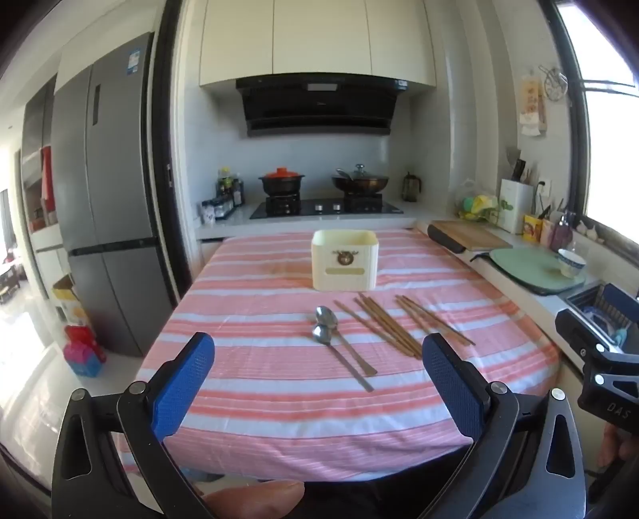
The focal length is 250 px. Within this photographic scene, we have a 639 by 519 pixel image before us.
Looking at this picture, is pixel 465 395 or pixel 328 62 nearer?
pixel 465 395

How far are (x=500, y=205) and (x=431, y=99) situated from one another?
712 millimetres

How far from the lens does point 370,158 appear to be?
1501 mm

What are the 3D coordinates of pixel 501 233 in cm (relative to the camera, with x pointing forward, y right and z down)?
(89.4, 84.4, -13.9)

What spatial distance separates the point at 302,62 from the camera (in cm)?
91.6

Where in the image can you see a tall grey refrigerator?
(107, 199)

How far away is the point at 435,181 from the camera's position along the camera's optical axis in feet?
4.081

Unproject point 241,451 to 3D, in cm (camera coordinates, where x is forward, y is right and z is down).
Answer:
(24.7, -10.0, 24.9)

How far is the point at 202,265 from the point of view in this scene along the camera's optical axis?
108.3 centimetres

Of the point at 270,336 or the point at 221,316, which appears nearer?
the point at 270,336

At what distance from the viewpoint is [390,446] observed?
25.5cm

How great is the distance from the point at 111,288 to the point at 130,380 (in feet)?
1.915

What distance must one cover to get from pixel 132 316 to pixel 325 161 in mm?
1529

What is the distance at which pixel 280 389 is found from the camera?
1.146ft

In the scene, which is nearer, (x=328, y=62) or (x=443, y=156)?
(x=328, y=62)

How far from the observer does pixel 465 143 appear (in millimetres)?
1020

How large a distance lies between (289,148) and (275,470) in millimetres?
1573

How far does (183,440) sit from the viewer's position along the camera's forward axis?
0.801 ft
